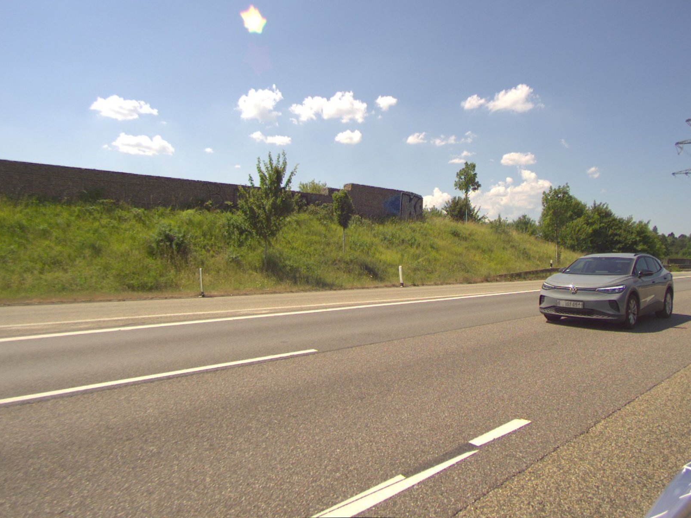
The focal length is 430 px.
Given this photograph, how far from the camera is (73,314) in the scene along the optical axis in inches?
430

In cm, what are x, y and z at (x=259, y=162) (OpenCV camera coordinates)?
(-446, -482, 2225)

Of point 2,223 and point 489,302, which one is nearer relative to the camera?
point 489,302

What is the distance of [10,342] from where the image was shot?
7166 millimetres

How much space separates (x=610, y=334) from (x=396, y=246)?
20938 mm

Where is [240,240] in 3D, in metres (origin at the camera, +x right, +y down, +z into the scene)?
(-5.73, -0.98, 23.54)

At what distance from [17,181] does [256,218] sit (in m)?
11.5

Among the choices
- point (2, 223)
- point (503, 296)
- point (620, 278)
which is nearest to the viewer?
point (620, 278)

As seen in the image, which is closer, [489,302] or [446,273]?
[489,302]

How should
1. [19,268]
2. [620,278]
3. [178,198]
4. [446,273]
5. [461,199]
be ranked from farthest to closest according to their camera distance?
[461,199], [446,273], [178,198], [19,268], [620,278]

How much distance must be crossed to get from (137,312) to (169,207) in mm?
14461

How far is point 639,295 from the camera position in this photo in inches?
358

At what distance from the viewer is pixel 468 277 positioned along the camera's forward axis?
80.9ft

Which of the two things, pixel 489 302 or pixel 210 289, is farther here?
pixel 210 289

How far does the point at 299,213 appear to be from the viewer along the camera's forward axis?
27839mm

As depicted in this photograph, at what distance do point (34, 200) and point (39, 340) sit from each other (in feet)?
54.6

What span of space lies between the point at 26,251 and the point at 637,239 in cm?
6147

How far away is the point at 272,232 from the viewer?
21885 mm

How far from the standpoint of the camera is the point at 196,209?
984 inches

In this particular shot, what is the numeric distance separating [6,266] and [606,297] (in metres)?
20.4

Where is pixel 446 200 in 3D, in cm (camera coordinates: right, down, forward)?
(1143, -636, 4812)

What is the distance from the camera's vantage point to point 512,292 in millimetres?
17502

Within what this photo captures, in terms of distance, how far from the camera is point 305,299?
48.5ft
